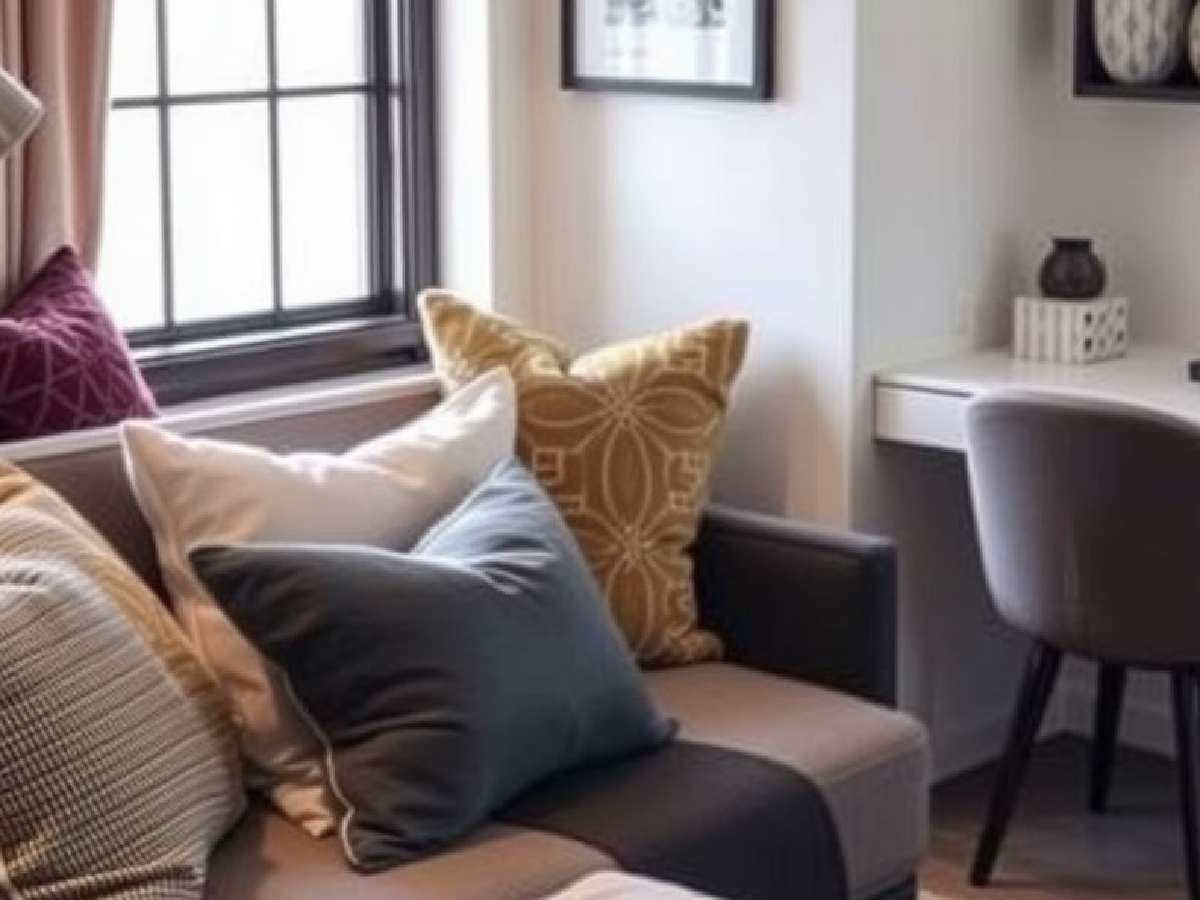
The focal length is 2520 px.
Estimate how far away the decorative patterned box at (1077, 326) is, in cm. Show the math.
Endpoints: (1012, 330), (1127, 330)
Physical size ≈ 18.7 cm
Apparent size = 1127 - 1012 = 115 px
Distance from the camera = focal length × physical size / apparent size = 2520 × 18.7 / 115 = 409.8 cm
